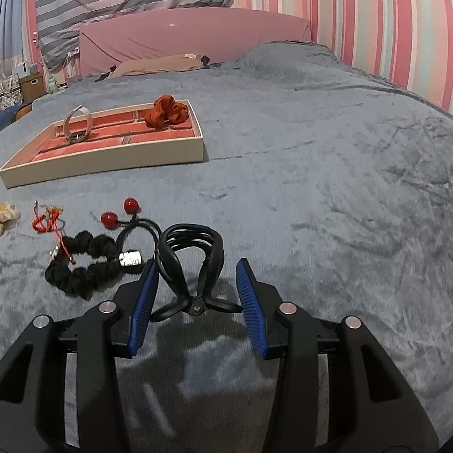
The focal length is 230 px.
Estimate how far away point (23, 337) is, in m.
0.051
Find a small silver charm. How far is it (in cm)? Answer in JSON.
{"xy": [130, 260], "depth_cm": 16.3}
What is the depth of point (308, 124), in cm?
39.8
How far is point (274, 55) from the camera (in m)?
1.114
